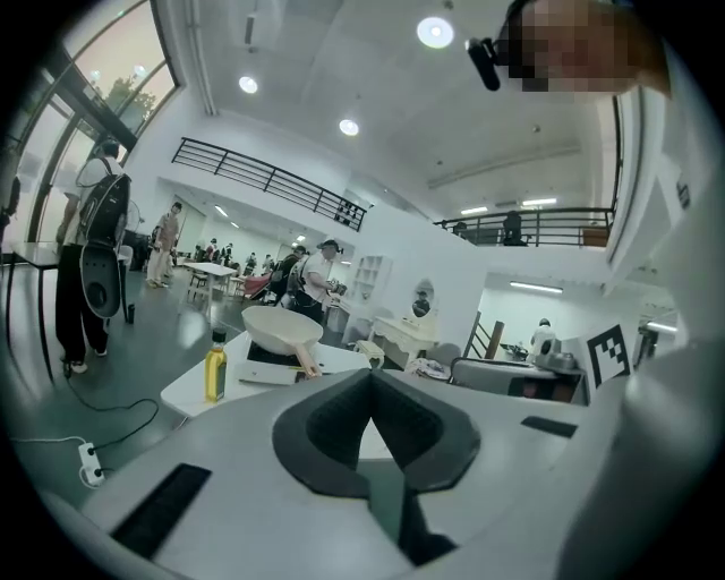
**Question:** Need to know the nearer one: the point at column 387, row 290 or the point at column 317, row 189.
**Answer:** The point at column 387, row 290

**Question:** Need to know the nearer one: the point at column 296, row 201 or the point at column 502, row 209.
**Answer:** The point at column 296, row 201

**Question:** Need to know the nearer one: the point at column 394, row 151 or the point at column 377, row 333.
**Answer:** The point at column 377, row 333

**Question:** Please give distance of the point at column 387, row 290 from the point at column 395, row 291.
**Answer:** Around 0.7 feet

